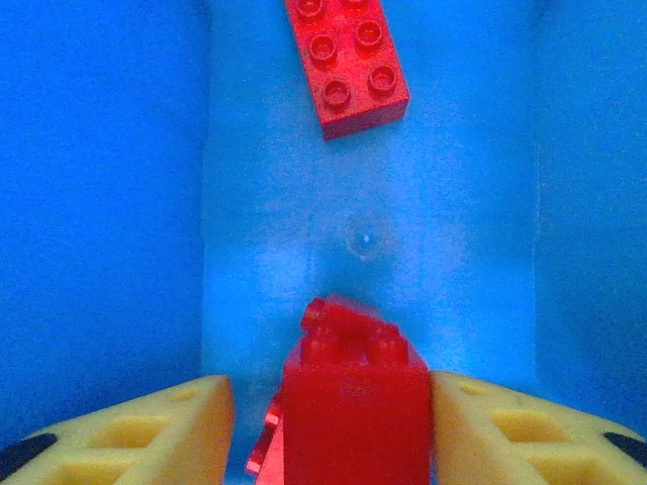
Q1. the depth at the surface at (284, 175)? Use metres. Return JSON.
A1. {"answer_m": 0.153}

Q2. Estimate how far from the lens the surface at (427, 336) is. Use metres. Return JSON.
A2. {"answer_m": 0.146}

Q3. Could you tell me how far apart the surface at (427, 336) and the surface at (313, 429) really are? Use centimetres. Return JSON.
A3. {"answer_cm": 7.5}

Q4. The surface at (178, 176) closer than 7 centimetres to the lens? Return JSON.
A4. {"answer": false}

